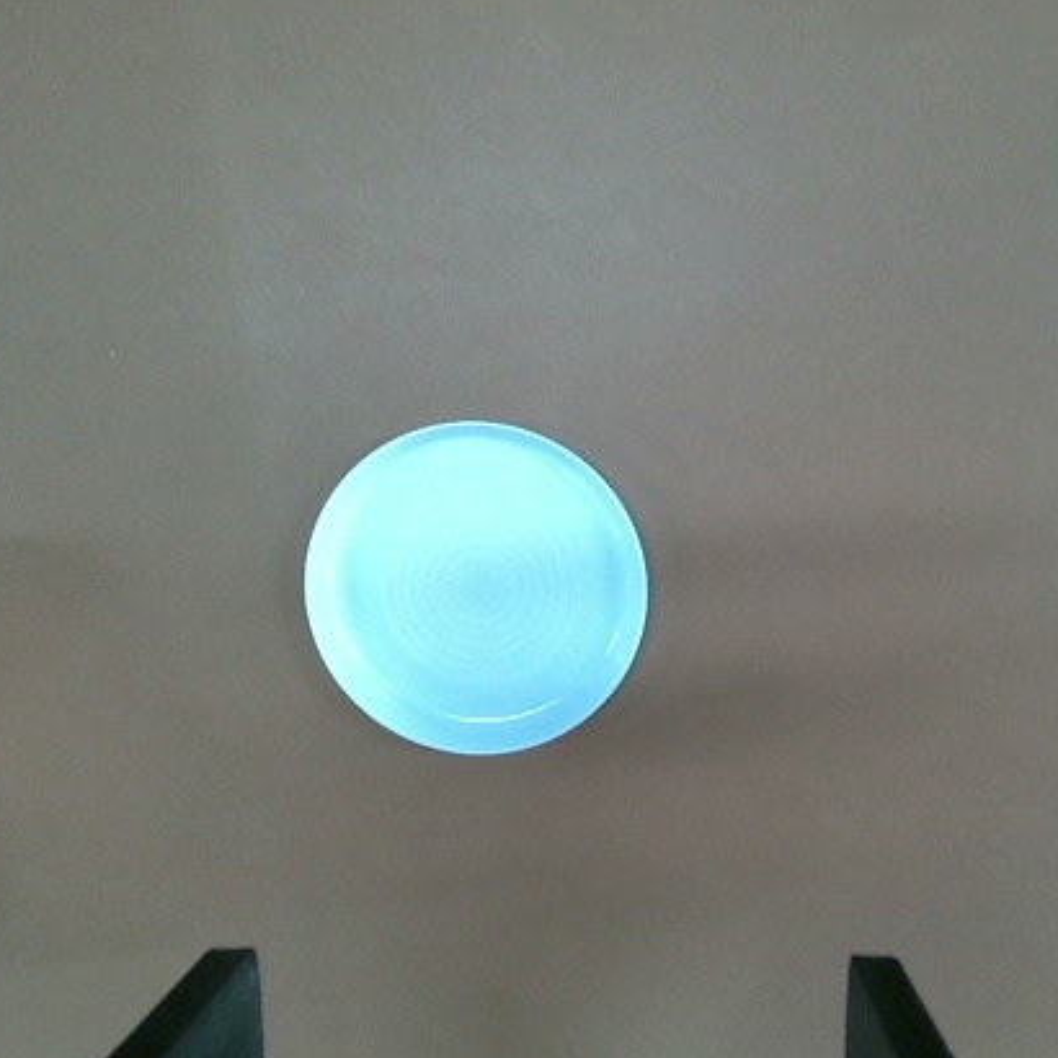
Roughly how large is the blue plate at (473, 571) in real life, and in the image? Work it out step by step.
True size ≈ 18.4 cm
Opposite edges: (305, 588), (646, 588)
Size in the image = 646 − 305 = 341 px
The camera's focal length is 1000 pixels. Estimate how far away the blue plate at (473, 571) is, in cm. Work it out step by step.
Depth = focal length × true size / size in the image = 1000 × 18.4 / 341 = 54.0 cm
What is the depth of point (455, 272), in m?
0.52
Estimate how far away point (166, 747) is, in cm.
57.2
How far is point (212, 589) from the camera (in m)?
0.55
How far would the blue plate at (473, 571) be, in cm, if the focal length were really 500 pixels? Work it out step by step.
Depth = focal length × true size / size in the image = 500 × 18.4 / 341 = 27.0 cm
